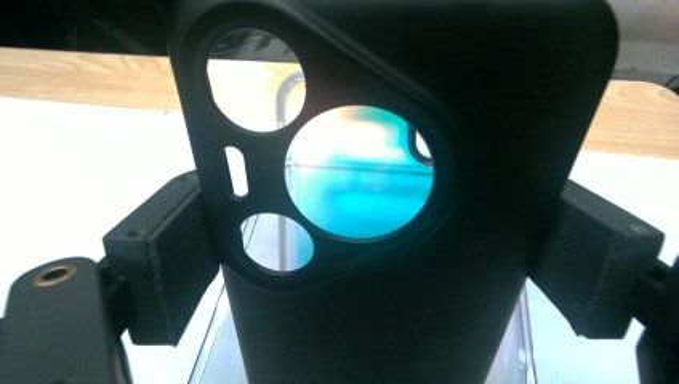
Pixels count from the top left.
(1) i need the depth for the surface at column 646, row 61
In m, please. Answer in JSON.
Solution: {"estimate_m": 1.254}
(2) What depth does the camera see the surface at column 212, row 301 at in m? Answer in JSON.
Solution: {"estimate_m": 0.195}
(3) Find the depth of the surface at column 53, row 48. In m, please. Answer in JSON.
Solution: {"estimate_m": 1.199}
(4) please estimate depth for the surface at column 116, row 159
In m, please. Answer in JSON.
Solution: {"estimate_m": 0.269}
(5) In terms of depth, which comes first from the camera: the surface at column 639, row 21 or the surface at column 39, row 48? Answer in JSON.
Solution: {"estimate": "surface at column 39, row 48"}
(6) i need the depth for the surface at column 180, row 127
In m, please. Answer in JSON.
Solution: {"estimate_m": 0.282}
